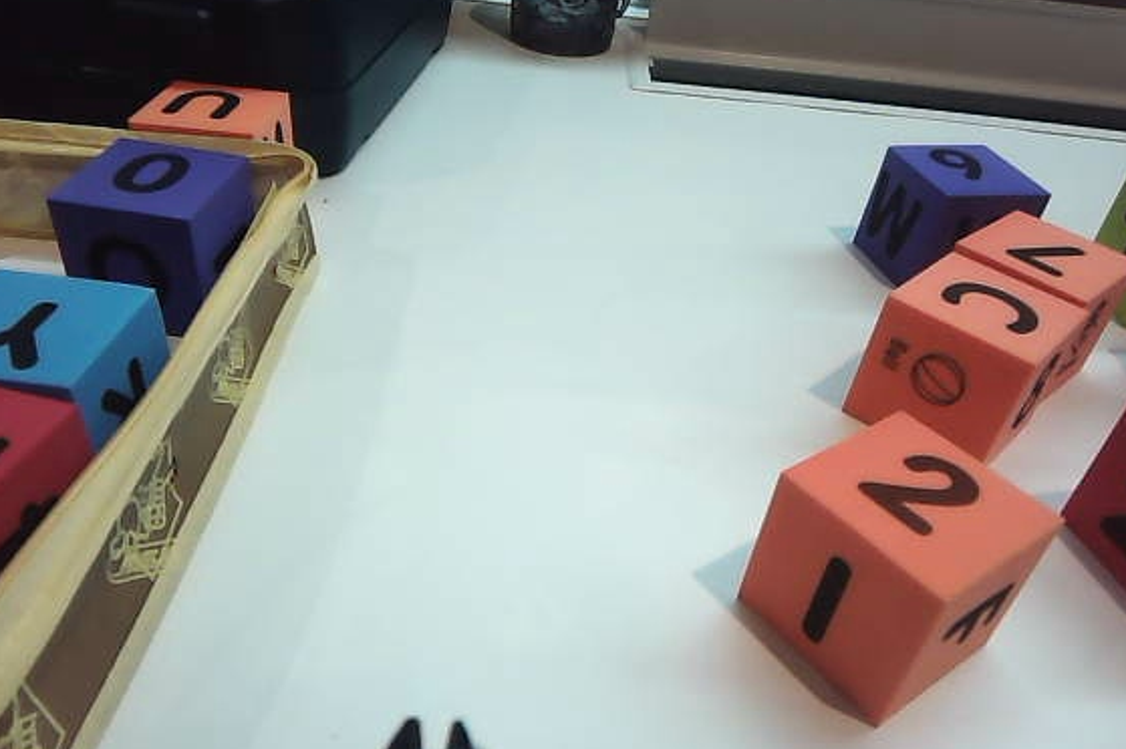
1. Suppose the lens faces south horizontally: is the dark case at (323, 7) more to the west or east of the image centre?
east
2. Would someone who claims the orange block at (899, 548) lies right of the image centre be mistaken?
no
3. Suppose the lens faces north horizontally: is the orange block at (899, 548) more to the east or west of the image centre?
east
4. Pulling the dark case at (323, 7) to centre it in the picture: is the leading edge its left or right side?
right
